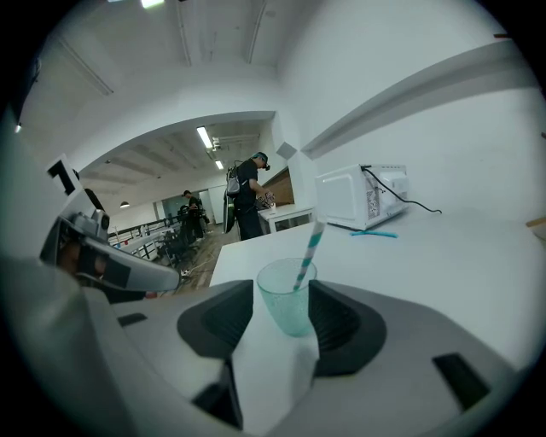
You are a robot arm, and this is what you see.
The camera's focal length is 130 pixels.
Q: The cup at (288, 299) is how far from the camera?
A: 0.124 meters.
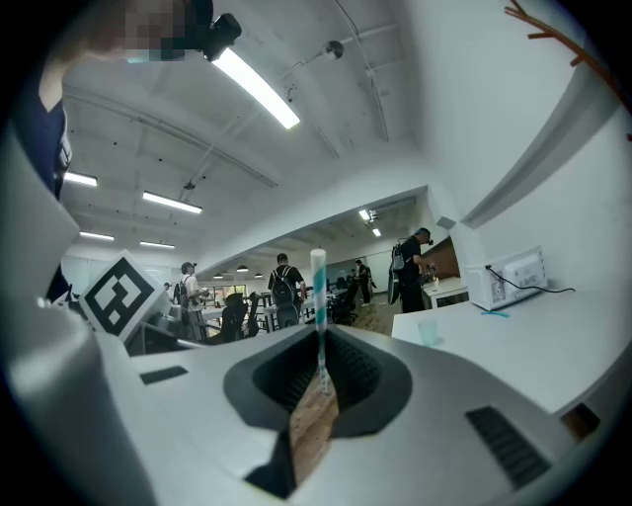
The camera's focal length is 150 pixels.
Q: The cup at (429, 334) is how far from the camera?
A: 0.464 meters.
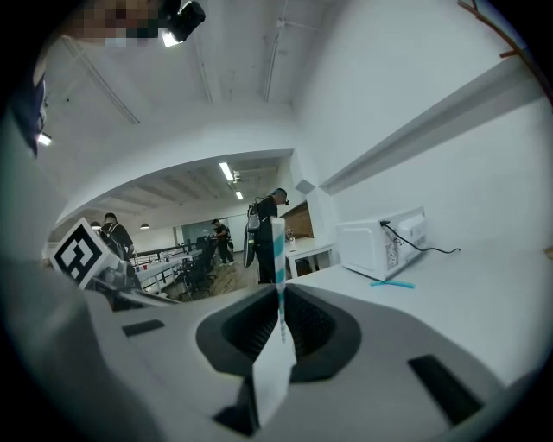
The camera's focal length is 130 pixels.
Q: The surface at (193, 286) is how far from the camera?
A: 2.048 meters.
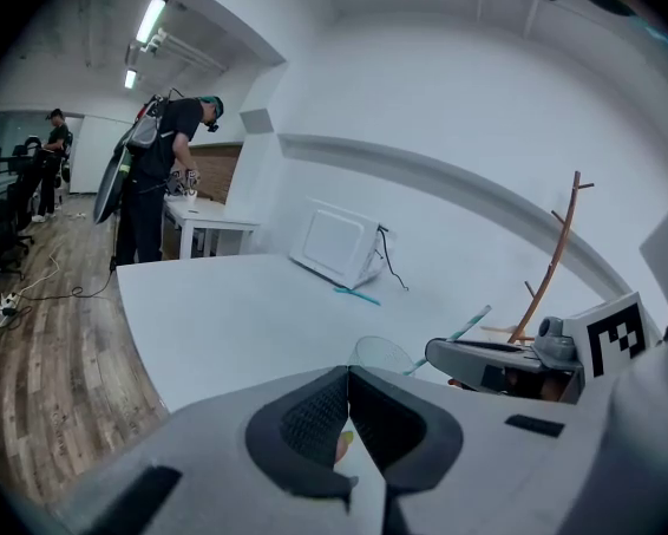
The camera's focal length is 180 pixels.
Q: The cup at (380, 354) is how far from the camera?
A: 0.205 meters.
